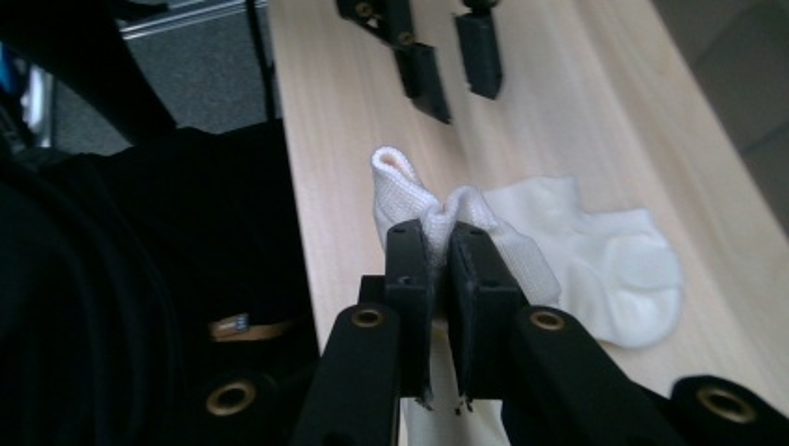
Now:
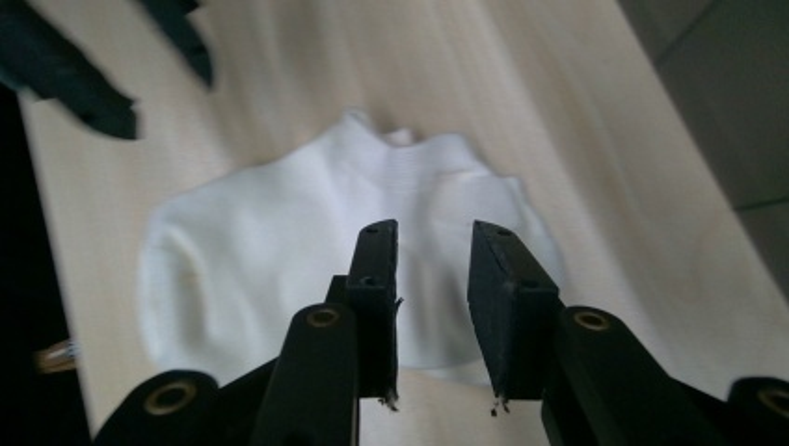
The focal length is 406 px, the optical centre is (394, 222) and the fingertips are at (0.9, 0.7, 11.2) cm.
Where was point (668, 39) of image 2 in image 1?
[754, 140]
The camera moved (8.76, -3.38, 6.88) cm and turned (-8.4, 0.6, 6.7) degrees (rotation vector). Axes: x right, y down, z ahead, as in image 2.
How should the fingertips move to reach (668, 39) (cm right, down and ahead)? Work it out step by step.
Same point in image 1: (754, 140)
Lens distortion: small
With the camera's turn undone = (754, 140) rotated by (8.4, -0.6, -6.7) degrees = (748, 33)
Parallax in x = 748 - 668 = 80 px
Pixels from centre = 748 - 394 = 354 px
Depth = (focal length * move right - pixels from centre * move ahead) / parallax = (406 * 8.76 - 354 * 6.88) / 80 = (3556.56 - 2435.52) / 80 = 1121.04 / 80 = 14.0 cm
Right of the camera: about 9.6 cm
Down from the camera: about -6.4 cm
From the fingertips = (right, down, depth) - fingertips = (9.6, -6.4, 14.0) - (0.9, 0.7, 11.2) = (8.7, -7.1, 2.8) cm
If I closed now, would that point be between the fingertips? no
